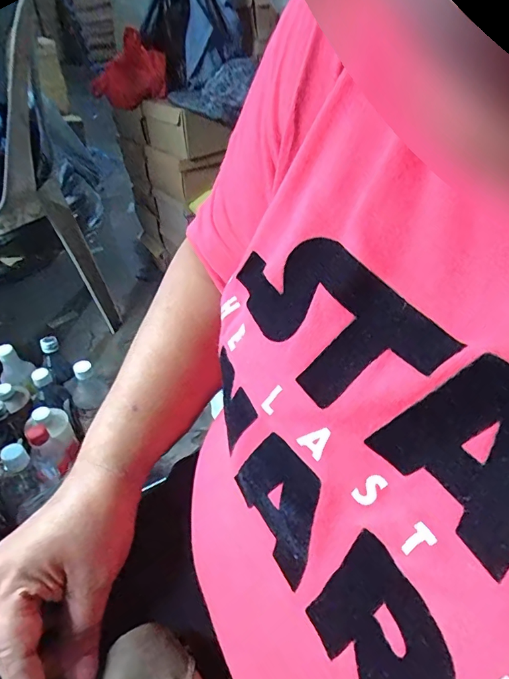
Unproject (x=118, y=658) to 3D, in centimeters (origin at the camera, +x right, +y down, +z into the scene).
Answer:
(-7.7, 18.0, 25.1)

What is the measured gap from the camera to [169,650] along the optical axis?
0.256 m

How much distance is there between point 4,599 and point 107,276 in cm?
109.3

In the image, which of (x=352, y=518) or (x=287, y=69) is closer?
(x=352, y=518)

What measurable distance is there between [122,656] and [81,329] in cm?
97.1

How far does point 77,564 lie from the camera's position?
25.1cm

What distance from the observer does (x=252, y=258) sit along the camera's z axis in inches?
8.83

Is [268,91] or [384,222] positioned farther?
[268,91]

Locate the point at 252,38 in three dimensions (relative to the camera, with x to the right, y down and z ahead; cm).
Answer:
(-0.6, -77.4, 114.4)

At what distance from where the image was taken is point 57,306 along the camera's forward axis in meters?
1.336

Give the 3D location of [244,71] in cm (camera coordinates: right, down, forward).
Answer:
(-2.0, -57.1, 94.5)

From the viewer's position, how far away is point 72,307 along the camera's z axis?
1236mm

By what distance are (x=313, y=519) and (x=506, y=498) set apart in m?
0.070

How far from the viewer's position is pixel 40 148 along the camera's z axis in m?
0.963

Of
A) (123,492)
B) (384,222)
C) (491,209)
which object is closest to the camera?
(491,209)

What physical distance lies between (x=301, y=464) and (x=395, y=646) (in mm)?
64

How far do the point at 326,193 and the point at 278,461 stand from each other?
11.5cm

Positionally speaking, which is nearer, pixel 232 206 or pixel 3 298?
pixel 232 206

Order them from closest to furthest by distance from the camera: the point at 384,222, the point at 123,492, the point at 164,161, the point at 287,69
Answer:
the point at 384,222 < the point at 287,69 < the point at 123,492 < the point at 164,161

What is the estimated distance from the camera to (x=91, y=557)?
255 millimetres

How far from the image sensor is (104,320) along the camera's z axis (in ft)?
3.949

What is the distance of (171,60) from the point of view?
3.330 feet

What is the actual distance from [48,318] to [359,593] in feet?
4.355
